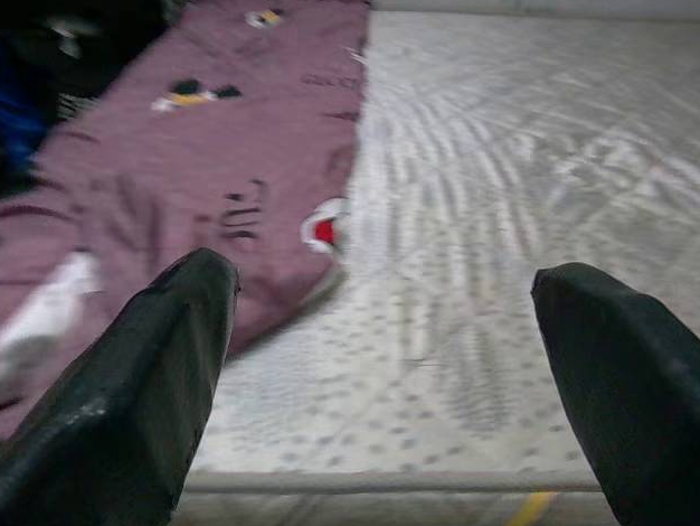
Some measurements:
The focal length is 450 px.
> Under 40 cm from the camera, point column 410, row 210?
No.
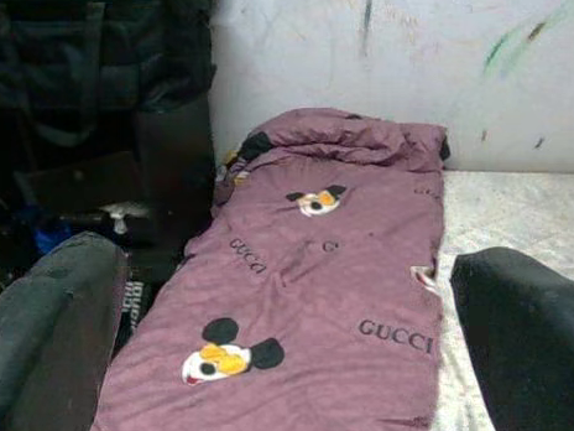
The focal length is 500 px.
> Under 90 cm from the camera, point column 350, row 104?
No.
